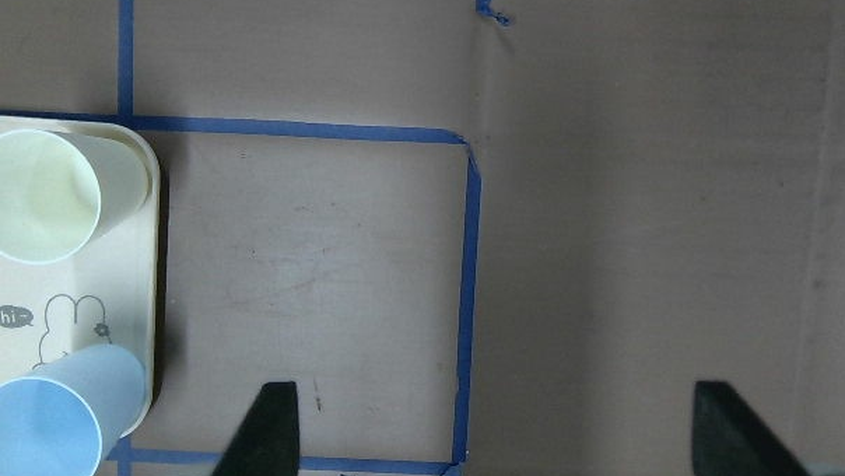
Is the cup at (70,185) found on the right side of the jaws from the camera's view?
No
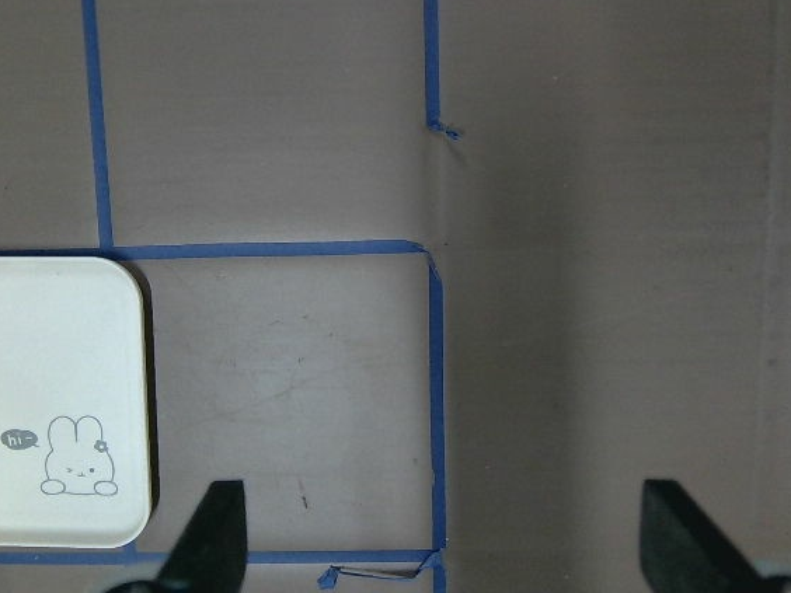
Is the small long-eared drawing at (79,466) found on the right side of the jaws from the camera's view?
No
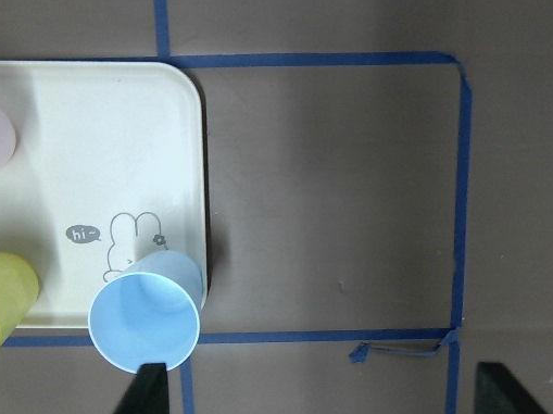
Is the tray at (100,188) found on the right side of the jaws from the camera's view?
No
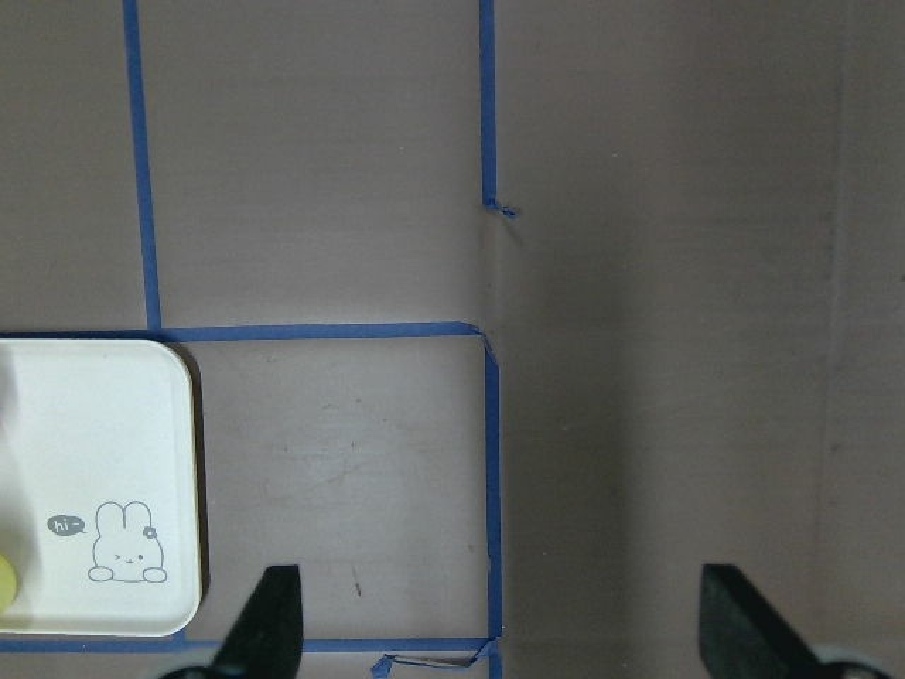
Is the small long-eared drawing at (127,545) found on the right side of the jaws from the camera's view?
No
